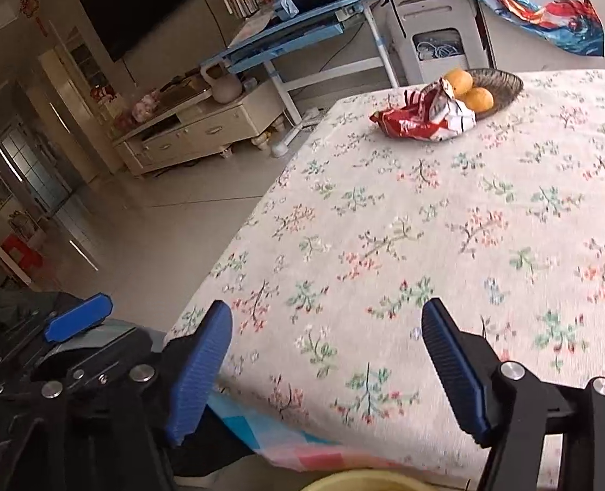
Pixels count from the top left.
Which would the camera see as farther away: pixel (372, 312) or pixel (54, 224)? -> pixel (54, 224)
Now find how far pixel (269, 433) is from pixel (54, 224). Measure in mm. Leave out the unit. -> 4505
How far does the camera sit from pixel (269, 433) (mm)? Leave out the unit. -> 335
